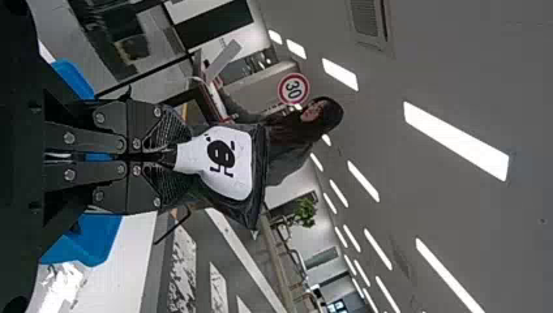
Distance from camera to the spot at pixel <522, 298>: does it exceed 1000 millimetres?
yes

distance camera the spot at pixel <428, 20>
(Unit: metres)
It's roughly 2.294 metres from the lens.

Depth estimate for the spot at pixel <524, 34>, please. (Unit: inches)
The spot at pixel <524, 34> sits about 64.8 inches away.

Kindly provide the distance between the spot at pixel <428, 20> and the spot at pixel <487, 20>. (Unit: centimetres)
53.7 centimetres

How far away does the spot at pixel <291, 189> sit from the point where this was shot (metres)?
It's roughly 8.270 metres from the lens.

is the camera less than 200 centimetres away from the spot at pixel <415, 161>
no

